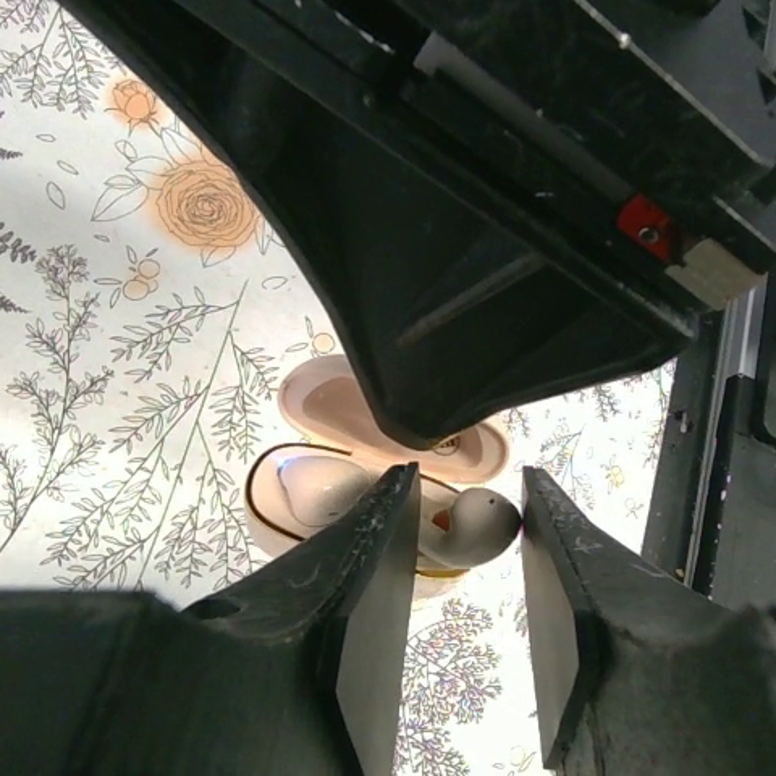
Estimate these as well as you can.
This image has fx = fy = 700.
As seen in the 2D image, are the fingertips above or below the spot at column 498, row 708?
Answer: above
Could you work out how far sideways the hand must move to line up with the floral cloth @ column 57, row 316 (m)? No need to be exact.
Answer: 0.16 m left
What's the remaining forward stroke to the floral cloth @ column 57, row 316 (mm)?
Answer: about 113 mm
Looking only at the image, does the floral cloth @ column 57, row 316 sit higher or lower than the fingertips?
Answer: higher
